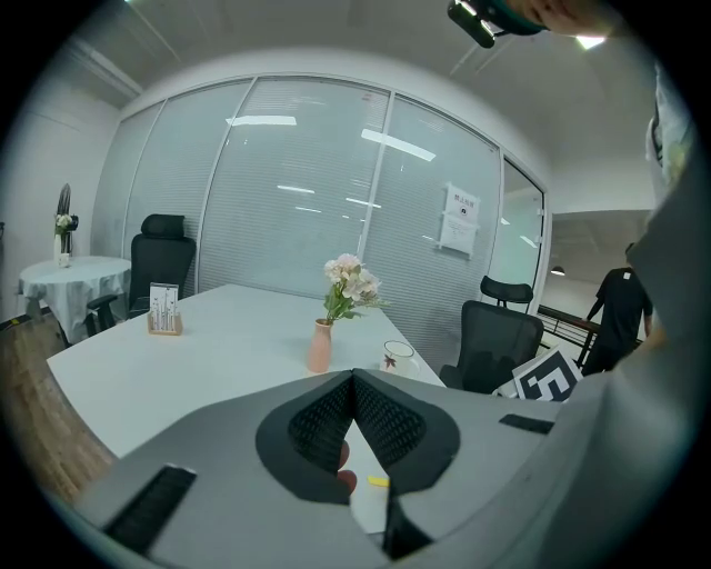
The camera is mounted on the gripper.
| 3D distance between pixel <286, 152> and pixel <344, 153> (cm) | 38.6 |
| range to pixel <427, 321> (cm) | 122.3 |
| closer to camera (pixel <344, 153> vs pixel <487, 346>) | pixel <487, 346> |
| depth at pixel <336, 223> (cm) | 100.6 |
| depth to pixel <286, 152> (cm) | 88.1 |
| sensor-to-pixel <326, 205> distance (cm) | 97.8 |
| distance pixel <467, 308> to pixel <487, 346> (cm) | 24.8 |
